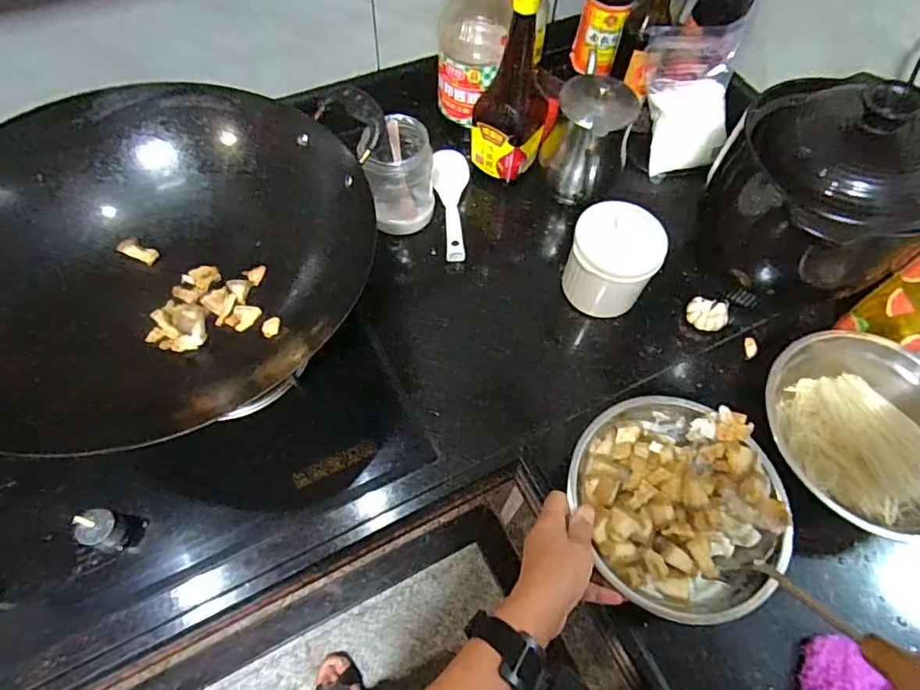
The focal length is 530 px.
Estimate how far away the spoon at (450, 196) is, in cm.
75.7
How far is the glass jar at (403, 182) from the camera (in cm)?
71.7
